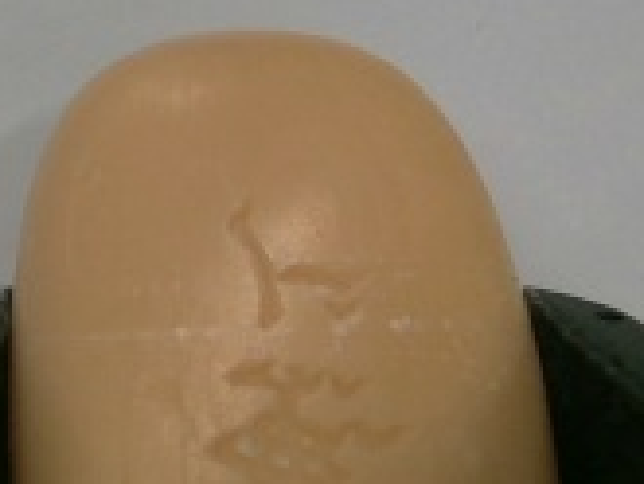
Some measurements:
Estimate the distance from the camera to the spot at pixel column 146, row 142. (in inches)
It's roughly 3.5 inches from the lens.
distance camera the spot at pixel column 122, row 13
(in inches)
The spot at pixel column 122, row 13 sits about 5.8 inches away.
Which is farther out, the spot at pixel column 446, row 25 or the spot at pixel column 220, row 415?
The spot at pixel column 446, row 25 is the farther one.
